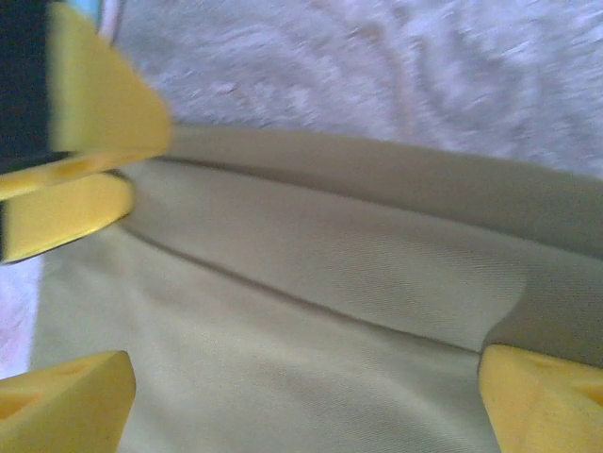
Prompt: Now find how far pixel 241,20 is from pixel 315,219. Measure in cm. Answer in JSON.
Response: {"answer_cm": 9.8}

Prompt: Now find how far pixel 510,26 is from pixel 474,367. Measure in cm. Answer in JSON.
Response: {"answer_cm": 9.9}

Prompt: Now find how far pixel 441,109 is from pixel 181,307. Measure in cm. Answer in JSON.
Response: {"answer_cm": 13.6}

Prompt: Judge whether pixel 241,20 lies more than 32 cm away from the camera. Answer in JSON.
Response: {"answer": false}

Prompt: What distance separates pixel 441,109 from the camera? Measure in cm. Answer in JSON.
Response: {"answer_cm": 11.5}

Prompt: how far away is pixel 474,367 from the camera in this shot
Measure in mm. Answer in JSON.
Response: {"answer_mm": 105}

